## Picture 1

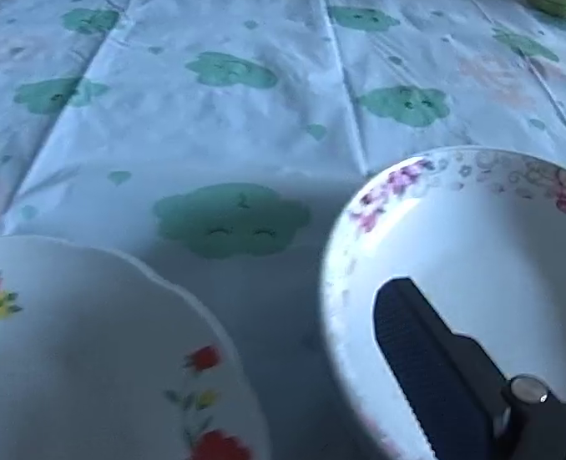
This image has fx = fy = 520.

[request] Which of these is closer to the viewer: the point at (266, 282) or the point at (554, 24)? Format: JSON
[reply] {"result": "point at (266, 282)"}
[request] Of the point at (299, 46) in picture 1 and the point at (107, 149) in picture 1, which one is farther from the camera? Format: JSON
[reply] {"result": "point at (299, 46) in picture 1"}
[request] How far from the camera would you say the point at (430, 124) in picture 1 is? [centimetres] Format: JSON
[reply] {"result_cm": 31.4}
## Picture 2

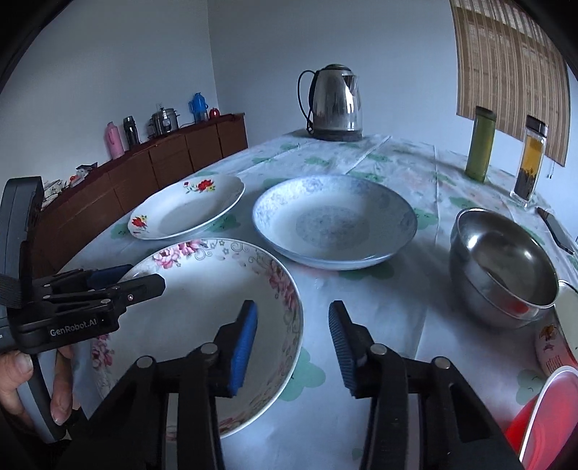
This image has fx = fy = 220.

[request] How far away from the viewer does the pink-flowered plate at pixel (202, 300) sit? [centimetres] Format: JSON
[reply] {"result_cm": 17.8}
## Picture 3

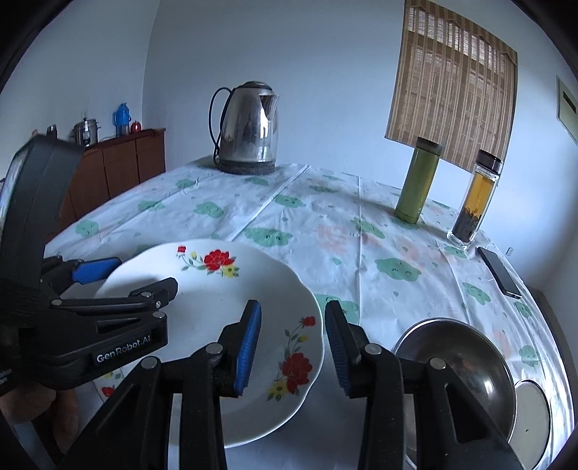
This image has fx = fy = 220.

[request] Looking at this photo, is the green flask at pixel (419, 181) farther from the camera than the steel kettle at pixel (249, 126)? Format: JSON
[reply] {"result": false}
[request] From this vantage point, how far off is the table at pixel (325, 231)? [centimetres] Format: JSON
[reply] {"result_cm": 34.1}
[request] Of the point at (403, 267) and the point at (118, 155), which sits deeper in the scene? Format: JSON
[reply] {"result": "point at (118, 155)"}
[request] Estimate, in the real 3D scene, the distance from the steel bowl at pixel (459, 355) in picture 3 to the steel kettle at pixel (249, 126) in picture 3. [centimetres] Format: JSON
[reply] {"result_cm": 58.5}
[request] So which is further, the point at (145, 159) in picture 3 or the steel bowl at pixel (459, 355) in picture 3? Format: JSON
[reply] {"result": "point at (145, 159) in picture 3"}
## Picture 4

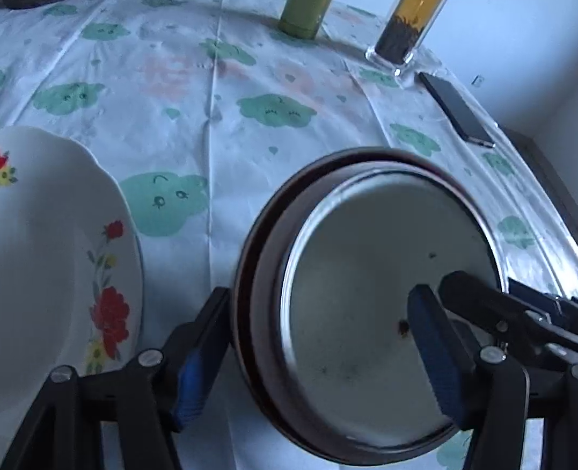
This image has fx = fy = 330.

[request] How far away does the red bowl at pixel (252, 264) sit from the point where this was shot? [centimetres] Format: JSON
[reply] {"result_cm": 10.5}
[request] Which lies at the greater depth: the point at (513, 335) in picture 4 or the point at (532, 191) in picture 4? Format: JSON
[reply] {"result": "point at (532, 191) in picture 4"}
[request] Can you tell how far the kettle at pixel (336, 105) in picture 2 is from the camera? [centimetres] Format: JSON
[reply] {"result_cm": 54.4}
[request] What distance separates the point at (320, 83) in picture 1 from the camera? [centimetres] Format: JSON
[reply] {"result_cm": 33.5}
